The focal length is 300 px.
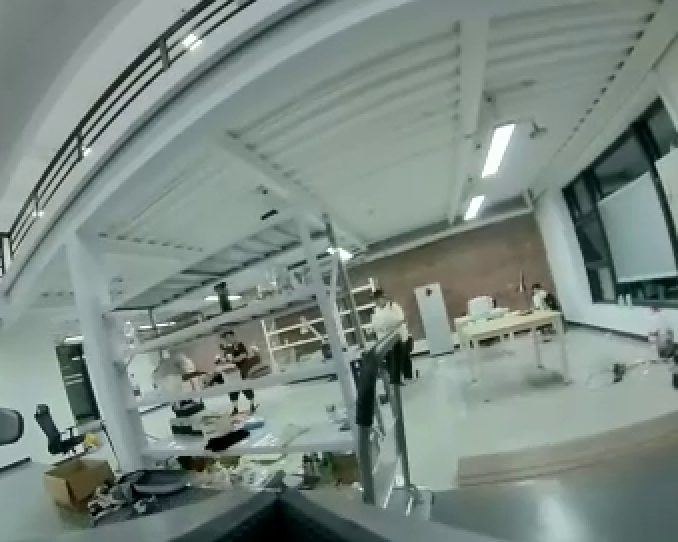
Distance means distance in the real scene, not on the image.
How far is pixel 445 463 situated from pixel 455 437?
0.447 metres

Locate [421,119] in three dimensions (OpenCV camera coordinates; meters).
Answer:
(0.808, -1.473, 2.934)

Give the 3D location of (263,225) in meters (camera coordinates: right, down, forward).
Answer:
(-0.405, -0.260, 1.637)

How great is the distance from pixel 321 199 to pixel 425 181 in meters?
1.503

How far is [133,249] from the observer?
10.668ft

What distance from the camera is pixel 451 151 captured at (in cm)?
369.4

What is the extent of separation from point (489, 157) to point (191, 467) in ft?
13.791

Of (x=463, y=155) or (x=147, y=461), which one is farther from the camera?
(x=463, y=155)

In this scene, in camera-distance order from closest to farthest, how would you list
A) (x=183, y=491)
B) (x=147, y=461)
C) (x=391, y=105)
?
(x=183, y=491), (x=147, y=461), (x=391, y=105)

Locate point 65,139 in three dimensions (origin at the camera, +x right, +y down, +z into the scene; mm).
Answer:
(-3213, -1881, 2809)

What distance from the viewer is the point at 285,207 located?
154.78 inches

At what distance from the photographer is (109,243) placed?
294.3cm

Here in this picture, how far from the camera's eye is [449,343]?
5.362 meters

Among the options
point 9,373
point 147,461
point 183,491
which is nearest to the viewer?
point 183,491

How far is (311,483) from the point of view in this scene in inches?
64.14

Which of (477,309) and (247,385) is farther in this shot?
(477,309)

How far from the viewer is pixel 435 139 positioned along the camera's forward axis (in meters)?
3.355

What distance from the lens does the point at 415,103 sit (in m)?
2.673

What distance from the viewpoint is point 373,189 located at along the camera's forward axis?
4211mm

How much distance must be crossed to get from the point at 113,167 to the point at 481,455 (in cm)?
355.3

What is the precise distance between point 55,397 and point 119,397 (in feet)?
13.504

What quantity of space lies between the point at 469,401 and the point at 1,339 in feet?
24.474

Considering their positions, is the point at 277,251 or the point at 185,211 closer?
the point at 277,251
